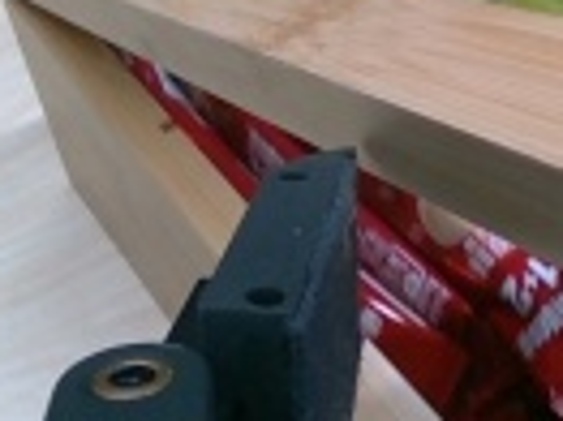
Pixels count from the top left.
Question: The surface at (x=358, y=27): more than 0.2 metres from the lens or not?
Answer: No.

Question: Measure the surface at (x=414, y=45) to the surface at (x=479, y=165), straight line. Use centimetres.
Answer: It's about 2.5 centimetres.

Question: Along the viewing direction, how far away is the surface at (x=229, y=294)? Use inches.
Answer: 3.0 inches or so.

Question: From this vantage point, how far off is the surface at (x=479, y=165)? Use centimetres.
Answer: 8.8 centimetres or so.

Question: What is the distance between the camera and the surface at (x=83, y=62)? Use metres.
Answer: 0.234 metres.

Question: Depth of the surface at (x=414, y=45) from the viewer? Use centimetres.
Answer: That's 10.8 centimetres.

